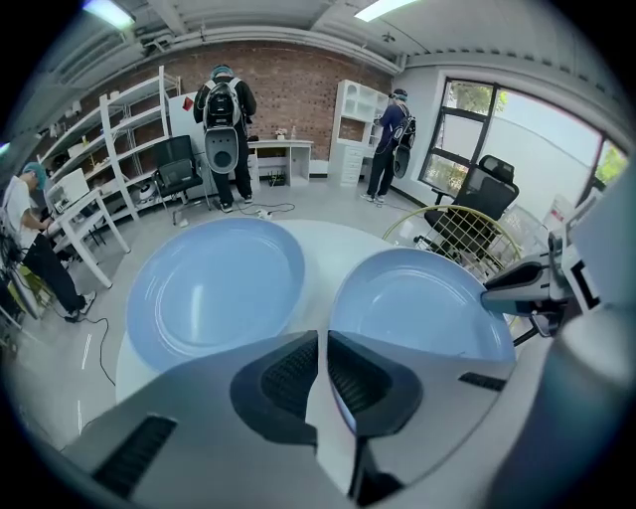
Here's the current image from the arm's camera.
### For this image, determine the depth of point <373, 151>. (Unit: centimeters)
229

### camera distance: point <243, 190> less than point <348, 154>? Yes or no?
Yes

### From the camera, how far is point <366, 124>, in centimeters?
223

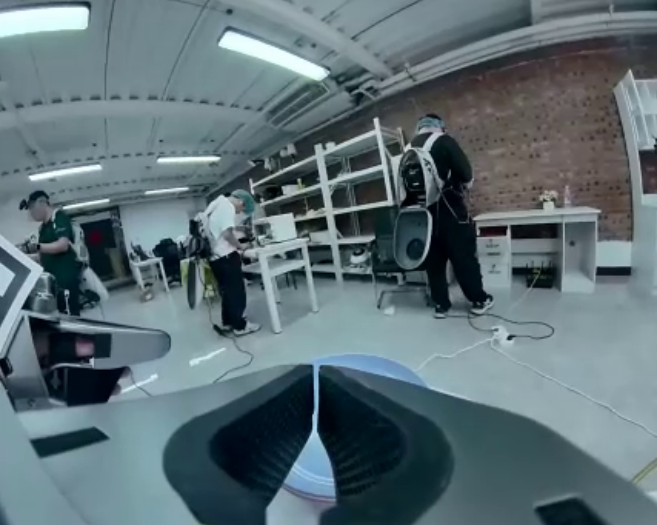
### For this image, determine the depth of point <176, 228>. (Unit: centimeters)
527

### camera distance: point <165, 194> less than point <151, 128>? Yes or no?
No

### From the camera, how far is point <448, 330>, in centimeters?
158

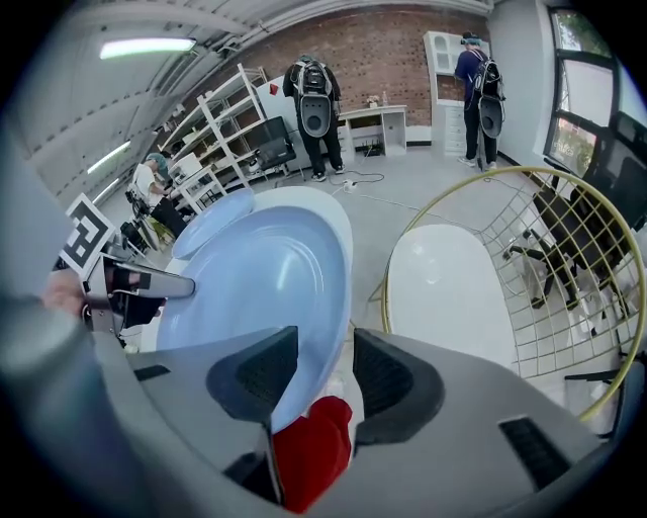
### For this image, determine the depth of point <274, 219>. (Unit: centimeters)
15

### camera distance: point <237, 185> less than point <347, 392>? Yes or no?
No

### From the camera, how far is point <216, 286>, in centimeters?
19

